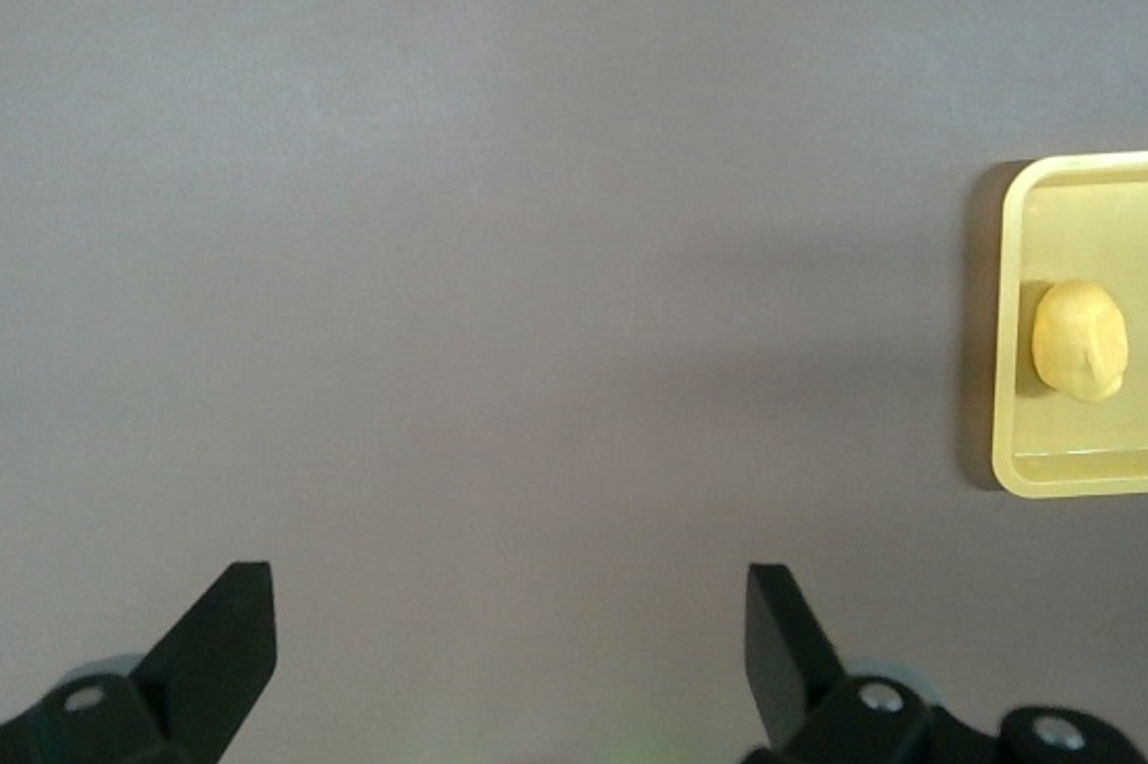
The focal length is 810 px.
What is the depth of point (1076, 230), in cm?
60.9
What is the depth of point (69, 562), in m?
0.671
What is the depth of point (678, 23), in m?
0.581
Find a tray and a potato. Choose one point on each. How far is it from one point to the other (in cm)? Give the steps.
Tray: at (1136, 222), depth ~ 60.8 cm
Potato: at (1080, 338), depth ~ 58.1 cm
Offset in the image plane ~ 10.7 cm
Depth offset = 60.8 - 58.1 = 2.7 cm
Straight-line distance = sqrt(offset in the image plane**2 + depth offset**2) = sqrt(10.7**2 + 2.7**2) = 11.0 cm
